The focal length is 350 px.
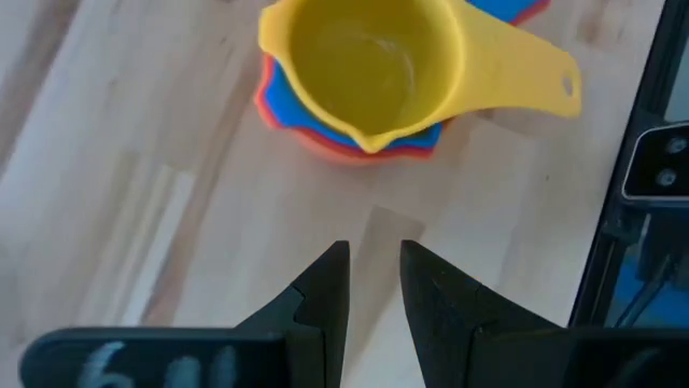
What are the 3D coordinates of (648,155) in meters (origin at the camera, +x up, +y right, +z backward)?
(0.023, 0.167, -0.191)

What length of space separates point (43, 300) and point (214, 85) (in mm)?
137

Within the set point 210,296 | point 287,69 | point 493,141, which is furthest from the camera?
point 493,141

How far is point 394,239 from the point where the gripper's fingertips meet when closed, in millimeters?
86

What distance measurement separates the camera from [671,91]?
0.218 metres

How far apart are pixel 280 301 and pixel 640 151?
22.6 cm

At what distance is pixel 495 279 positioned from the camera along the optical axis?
20.0 centimetres

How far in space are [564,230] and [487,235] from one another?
49 mm

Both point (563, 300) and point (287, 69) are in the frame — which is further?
point (563, 300)

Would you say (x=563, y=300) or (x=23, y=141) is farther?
(x=563, y=300)

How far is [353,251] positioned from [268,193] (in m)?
0.056

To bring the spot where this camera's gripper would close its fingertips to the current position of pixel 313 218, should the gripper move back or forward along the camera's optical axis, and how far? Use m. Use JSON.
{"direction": "forward", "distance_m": 0.079}

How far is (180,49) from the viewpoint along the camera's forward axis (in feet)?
0.606

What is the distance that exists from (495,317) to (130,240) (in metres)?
0.180

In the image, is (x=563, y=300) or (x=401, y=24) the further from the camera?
(x=563, y=300)

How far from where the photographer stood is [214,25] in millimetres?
187

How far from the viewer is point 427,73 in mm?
153

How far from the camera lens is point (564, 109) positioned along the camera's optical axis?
15.2 centimetres

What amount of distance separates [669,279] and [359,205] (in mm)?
162

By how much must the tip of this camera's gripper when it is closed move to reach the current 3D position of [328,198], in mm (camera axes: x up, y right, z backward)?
(18, -20, -81)

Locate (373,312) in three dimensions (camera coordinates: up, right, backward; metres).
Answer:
(-0.063, 0.014, -0.191)

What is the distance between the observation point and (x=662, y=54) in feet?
0.718

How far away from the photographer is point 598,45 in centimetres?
21.5

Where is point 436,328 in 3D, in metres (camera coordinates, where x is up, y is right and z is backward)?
(-0.028, 0.019, -0.075)

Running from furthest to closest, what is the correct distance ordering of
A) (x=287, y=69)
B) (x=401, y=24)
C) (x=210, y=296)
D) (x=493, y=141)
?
(x=493, y=141) > (x=210, y=296) > (x=401, y=24) > (x=287, y=69)

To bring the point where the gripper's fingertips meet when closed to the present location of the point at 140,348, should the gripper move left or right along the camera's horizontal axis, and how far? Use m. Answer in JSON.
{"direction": "left", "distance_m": 0.031}

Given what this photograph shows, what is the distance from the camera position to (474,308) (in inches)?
2.55
